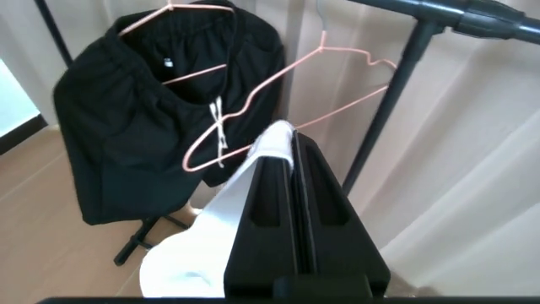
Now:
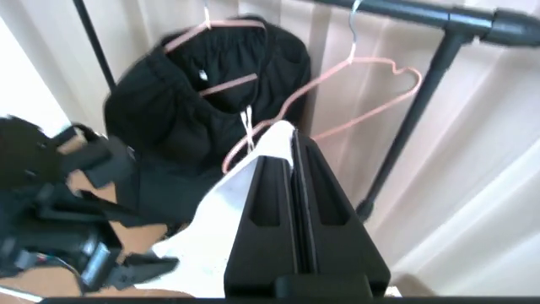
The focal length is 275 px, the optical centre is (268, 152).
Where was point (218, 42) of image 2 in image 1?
[182, 27]
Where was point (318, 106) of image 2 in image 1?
[293, 100]
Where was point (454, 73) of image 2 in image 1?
[429, 66]
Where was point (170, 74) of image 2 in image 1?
[128, 60]
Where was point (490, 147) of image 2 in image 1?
[464, 142]
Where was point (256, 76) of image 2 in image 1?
[225, 64]
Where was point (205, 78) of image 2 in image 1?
[171, 66]
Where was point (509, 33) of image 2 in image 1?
[481, 21]
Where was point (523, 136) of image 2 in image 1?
[495, 132]
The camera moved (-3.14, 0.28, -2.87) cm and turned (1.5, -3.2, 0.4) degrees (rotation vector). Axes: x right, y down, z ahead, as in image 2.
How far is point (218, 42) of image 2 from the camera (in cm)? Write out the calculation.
In image 1: (182, 27)
Lens distortion: small
Corrected for the turn = (182, 27) rotated by (-1.5, 3.2, -0.4) degrees = (199, 38)
Shift in x = 199 − 218 = -19 px
Pixels from centre = 199 − 268 = -69 px
Depth = (focal length × move right − pixels from centre × move ahead) ÷ shift = (275 × (-3.14) − (-69) × (-2.87)) ÷ (-19) = (-863.5 − 198.03) ÷ (-19) = -1061.53 ÷ (-19) = 55.9 cm
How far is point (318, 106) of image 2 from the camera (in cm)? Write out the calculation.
In image 1: (293, 100)
Lens distortion: small
Corrected for the turn = (293, 100) rotated by (-1.5, 3.2, -0.4) degrees = (308, 107)
Shift in x = 308 − 318 = -10 px
Pixels from centre = 308 − 268 = 40 px
Depth = (focal length × move right − pixels from centre × move ahead) ÷ shift = (275 × (-3.14) − 40 × (-2.87)) ÷ (-10) = (-863.5 − (-114.8)) ÷ (-10) = -748.7 ÷ (-10) = 74.9 cm
